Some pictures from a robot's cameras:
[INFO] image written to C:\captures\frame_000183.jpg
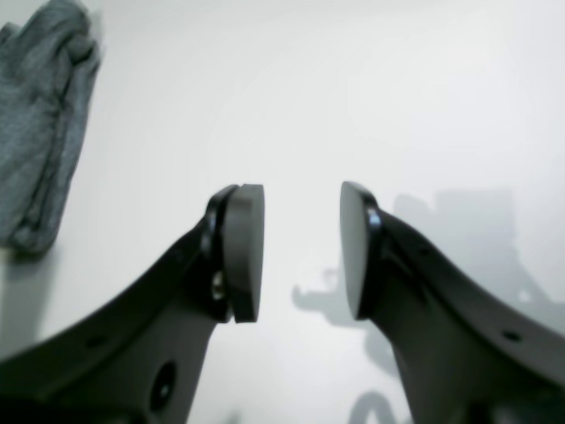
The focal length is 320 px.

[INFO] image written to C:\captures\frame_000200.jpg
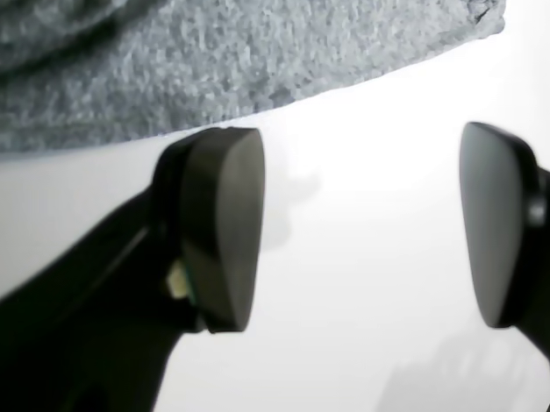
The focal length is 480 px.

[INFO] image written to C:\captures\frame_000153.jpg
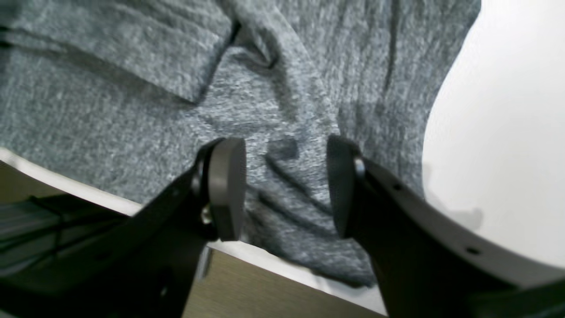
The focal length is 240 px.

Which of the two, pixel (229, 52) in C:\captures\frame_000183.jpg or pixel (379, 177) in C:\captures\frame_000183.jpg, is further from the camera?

Pixel (229, 52) in C:\captures\frame_000183.jpg.

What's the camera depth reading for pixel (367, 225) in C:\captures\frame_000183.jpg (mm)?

84 mm.

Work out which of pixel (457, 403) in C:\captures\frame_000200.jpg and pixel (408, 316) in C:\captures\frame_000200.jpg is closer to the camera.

Pixel (408, 316) in C:\captures\frame_000200.jpg.

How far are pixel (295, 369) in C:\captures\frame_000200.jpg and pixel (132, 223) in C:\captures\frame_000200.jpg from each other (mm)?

211 mm.

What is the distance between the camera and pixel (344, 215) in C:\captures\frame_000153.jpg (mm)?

93 mm.

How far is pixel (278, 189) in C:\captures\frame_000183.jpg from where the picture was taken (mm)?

248 mm.

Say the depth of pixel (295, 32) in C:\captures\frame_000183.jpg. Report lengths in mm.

279 mm.

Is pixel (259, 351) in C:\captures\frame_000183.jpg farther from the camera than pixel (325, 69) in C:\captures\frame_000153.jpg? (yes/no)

Yes.

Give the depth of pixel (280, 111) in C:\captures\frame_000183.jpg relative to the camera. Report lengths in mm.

267 mm.

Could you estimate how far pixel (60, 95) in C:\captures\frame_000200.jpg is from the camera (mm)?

179 mm.

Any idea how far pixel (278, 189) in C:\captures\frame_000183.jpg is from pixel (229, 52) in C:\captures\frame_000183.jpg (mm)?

141 mm.

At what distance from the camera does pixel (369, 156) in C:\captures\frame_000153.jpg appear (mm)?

181 mm.

